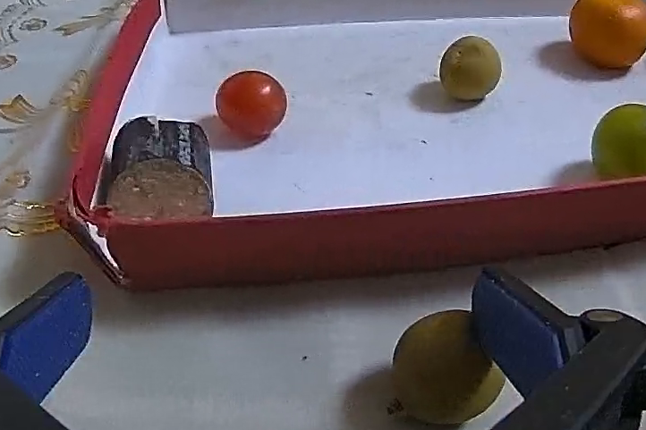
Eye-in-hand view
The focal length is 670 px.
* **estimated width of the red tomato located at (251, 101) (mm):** 27
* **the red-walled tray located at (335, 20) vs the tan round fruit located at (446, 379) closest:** tan round fruit
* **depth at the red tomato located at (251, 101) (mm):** 255
